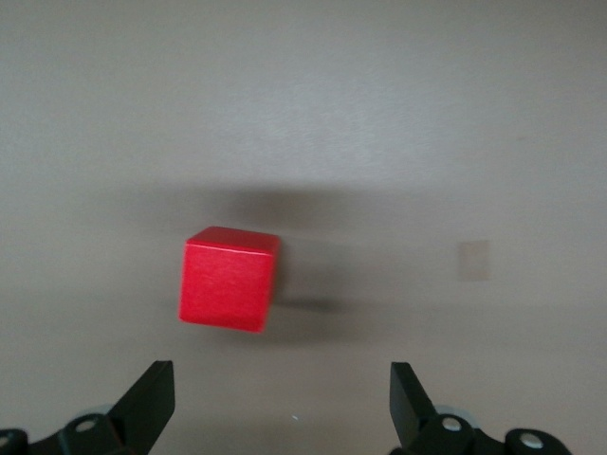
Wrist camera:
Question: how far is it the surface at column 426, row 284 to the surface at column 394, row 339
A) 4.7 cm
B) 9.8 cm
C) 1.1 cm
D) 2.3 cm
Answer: A)

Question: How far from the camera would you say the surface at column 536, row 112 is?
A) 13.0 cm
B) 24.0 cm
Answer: B)

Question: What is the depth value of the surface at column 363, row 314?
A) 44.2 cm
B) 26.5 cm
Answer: B)

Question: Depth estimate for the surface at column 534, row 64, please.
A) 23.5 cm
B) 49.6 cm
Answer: A)

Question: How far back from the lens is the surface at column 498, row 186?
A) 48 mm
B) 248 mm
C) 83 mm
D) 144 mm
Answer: B)

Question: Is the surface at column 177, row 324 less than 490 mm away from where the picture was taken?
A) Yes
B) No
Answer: A)

